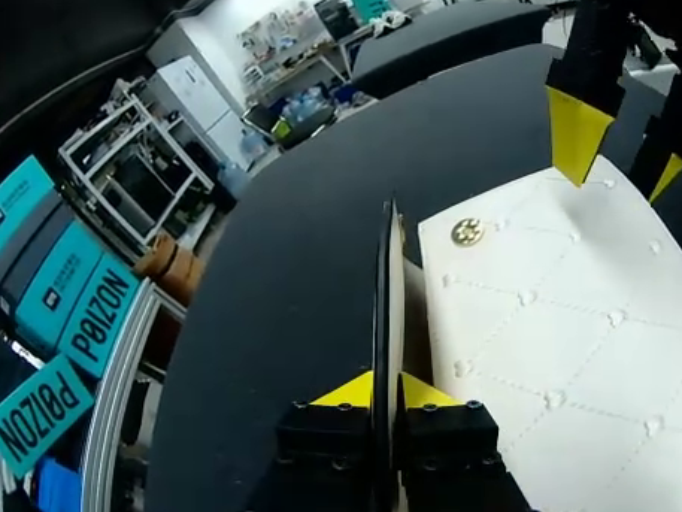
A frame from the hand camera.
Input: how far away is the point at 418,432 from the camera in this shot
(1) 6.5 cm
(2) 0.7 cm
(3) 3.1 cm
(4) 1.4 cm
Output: 1
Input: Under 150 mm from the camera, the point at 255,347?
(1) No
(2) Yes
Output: 1
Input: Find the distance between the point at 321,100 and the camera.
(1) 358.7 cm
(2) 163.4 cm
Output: 1
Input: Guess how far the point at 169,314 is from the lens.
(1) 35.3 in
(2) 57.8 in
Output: 1
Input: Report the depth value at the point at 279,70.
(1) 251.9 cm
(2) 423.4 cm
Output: 2
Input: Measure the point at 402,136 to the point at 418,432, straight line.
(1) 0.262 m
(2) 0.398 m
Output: 2
